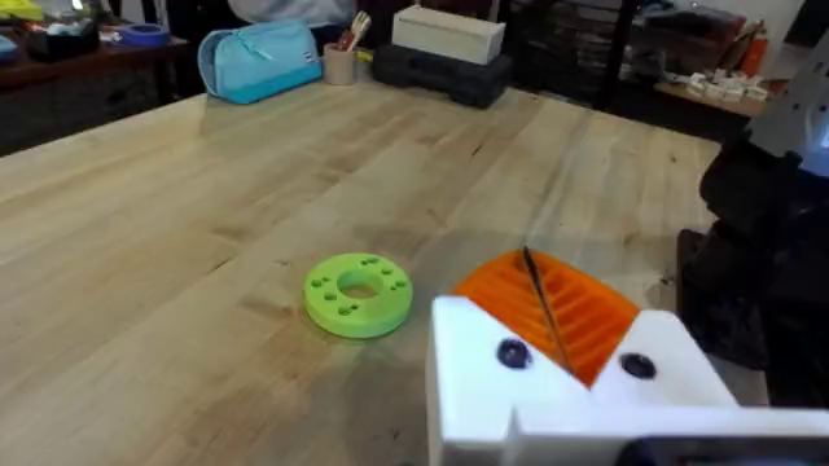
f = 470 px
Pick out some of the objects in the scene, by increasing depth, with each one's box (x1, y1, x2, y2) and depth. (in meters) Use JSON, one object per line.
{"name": "green round disc", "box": [304, 252, 413, 338], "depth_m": 0.410}
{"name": "light blue pencil case", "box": [198, 19, 321, 104], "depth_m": 0.740}
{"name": "black plastic case", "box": [372, 44, 512, 109], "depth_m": 0.841}
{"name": "beige pen cup", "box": [324, 44, 356, 85], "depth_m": 0.849}
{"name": "white cardboard box", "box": [392, 5, 505, 65], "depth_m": 0.852}
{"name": "blue tape roll", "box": [118, 23, 170, 47], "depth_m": 1.251}
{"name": "orange bottle", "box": [741, 21, 769, 76], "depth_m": 1.604}

